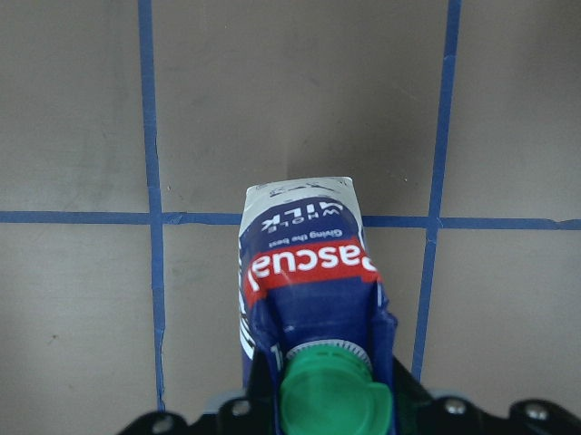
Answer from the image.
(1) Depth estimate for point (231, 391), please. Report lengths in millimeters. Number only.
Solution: 394
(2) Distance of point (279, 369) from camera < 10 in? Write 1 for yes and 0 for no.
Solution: 1
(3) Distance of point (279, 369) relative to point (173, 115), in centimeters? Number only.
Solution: 25.5
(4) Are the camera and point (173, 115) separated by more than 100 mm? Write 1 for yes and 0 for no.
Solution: 1
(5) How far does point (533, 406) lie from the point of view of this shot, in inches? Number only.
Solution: 4.2
